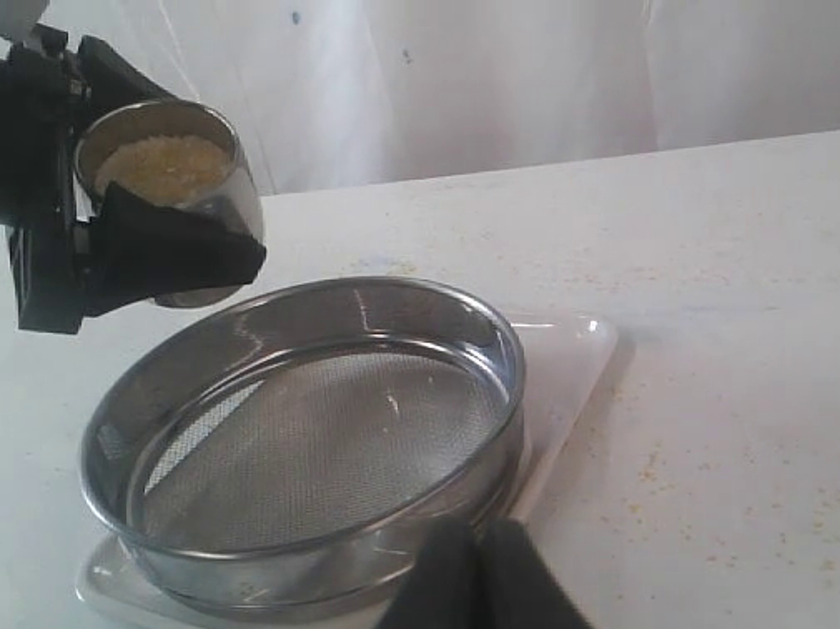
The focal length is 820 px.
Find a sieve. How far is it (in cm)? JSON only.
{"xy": [308, 551], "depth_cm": 30.0}
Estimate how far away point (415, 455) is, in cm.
40.8
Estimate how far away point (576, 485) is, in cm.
37.5
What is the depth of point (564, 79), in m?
0.732
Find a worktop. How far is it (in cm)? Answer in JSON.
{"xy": [797, 416], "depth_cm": 38.6}
